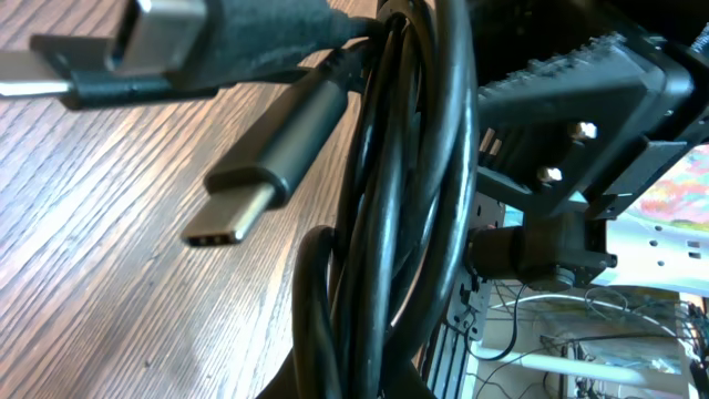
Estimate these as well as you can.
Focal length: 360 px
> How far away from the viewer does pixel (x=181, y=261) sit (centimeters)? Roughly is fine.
The depth is 28 centimeters.
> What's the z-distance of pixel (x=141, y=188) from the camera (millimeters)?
I'd say 272 millimeters.
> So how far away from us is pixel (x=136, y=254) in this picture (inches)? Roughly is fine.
That's 10 inches.
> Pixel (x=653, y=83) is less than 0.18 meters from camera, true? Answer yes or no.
Yes
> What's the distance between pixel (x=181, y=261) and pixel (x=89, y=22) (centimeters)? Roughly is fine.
Approximately 19 centimeters.
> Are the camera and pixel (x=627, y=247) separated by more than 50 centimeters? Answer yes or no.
No
